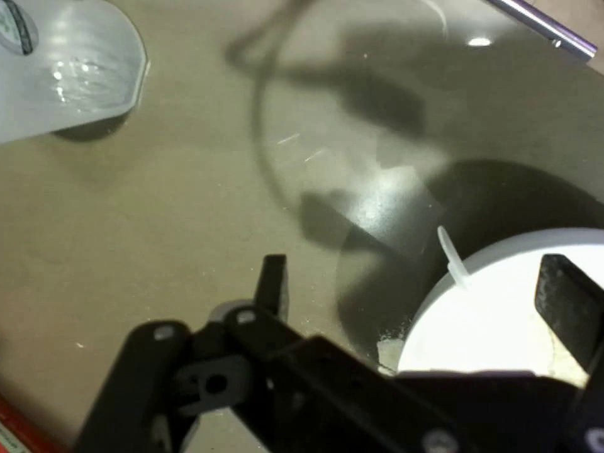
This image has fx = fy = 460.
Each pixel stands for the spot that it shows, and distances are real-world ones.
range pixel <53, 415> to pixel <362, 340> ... 30 cm.
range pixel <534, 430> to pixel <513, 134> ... 19 cm.
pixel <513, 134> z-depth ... 24 cm.
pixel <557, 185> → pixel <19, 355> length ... 43 cm.
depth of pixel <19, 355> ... 41 cm.
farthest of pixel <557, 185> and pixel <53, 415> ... Pixel <53, 415>.
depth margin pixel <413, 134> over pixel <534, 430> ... 17 cm.
